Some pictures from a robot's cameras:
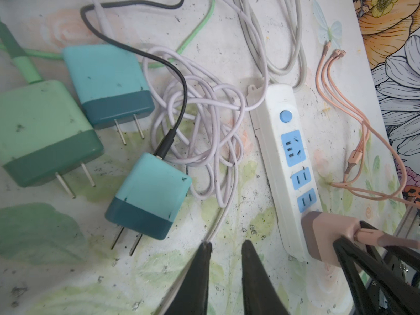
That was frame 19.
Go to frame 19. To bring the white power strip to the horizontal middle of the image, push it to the left.
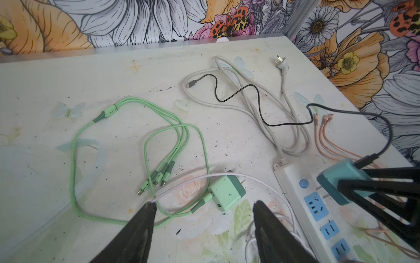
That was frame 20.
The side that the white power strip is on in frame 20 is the right.
